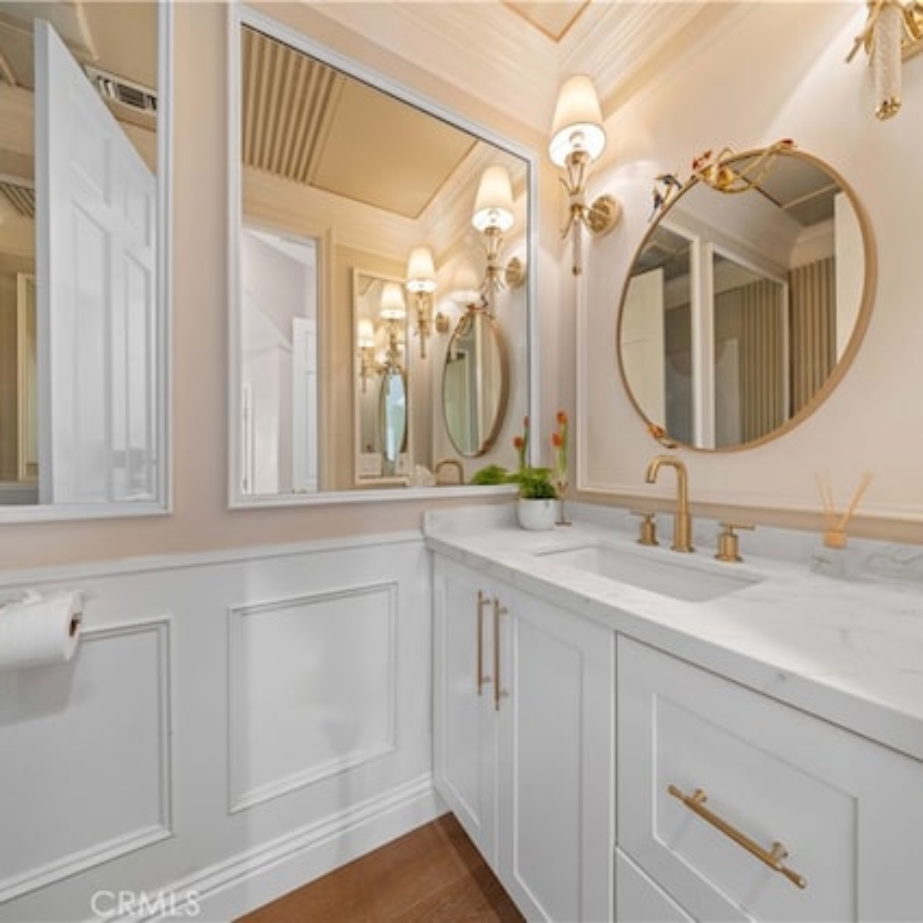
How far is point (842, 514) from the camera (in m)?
0.97
